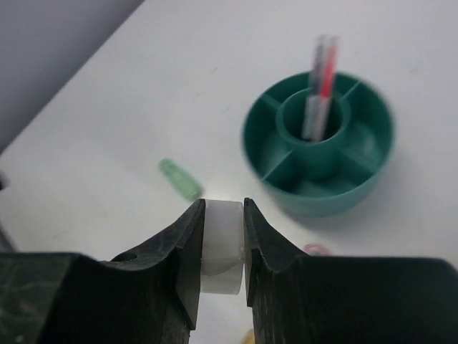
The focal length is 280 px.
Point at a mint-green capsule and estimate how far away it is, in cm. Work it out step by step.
Position in the image: (184, 184)
Endpoints: (173, 186), (186, 172)
Apparent size = sqrt((186 - 173)**2 + (186 - 172)**2) = 19 px
Real size ~ 2.7 cm
Distance from the camera = focal length * real size / apparent size = 280 * 2.7 / 19 = 39.8 cm
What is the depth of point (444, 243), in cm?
28.9
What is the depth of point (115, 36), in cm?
61.1
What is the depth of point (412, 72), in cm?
37.6
